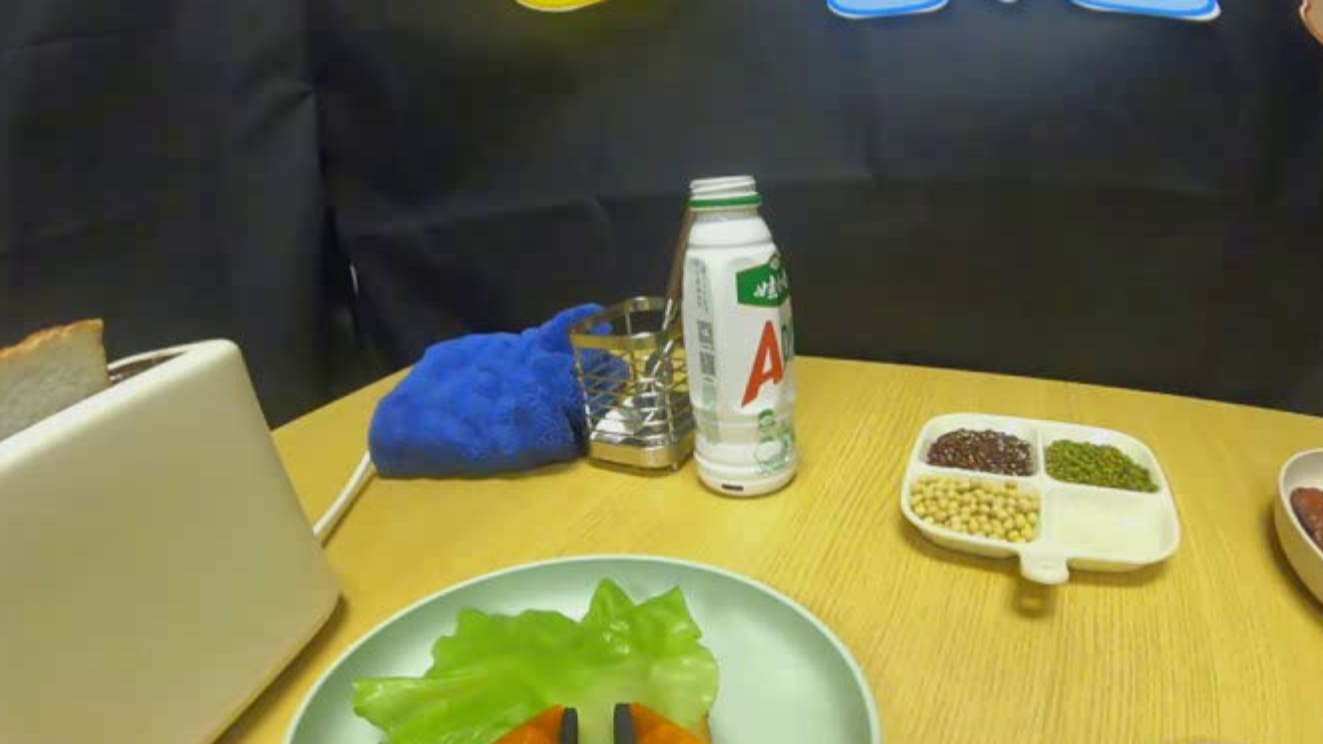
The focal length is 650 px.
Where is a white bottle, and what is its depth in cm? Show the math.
Location: (738, 337)
Endpoints: (686, 337), (792, 335)
Apparent span = sqrt((792 - 686)**2 + (337 - 335)**2) = 106 px
True span ~ 5.9 cm
Depth = focal length * true span / apparent span = 650 * 5.9 / 106 = 36.2 cm
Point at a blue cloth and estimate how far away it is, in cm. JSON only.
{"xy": [480, 413], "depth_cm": 45.3}
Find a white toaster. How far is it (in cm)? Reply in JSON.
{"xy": [80, 587], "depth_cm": 17.9}
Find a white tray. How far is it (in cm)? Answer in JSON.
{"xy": [1104, 527], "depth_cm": 26.2}
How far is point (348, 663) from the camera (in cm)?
25.2
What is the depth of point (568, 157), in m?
0.652
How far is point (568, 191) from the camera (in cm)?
67.5
